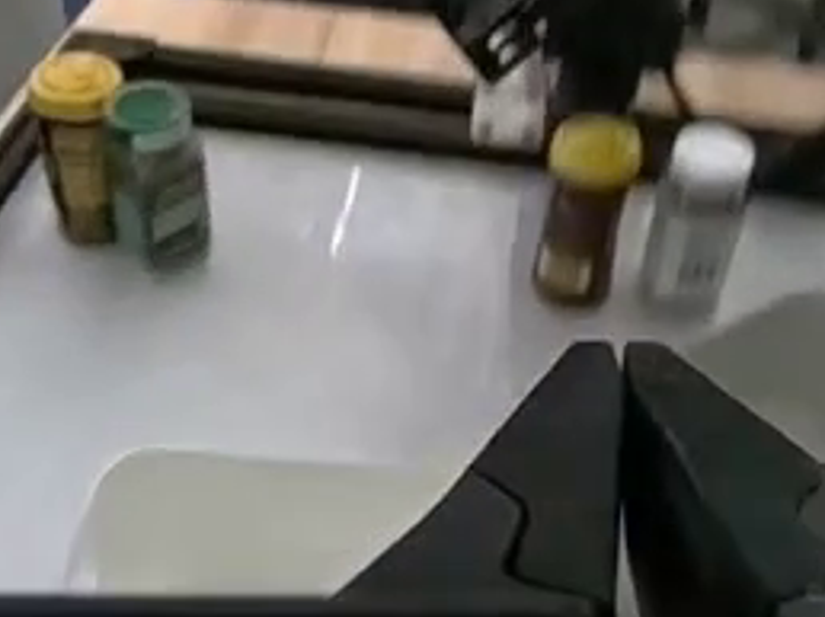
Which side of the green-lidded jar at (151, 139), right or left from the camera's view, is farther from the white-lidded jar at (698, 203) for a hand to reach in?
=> left
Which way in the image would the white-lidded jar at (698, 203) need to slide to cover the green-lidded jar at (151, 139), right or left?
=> left
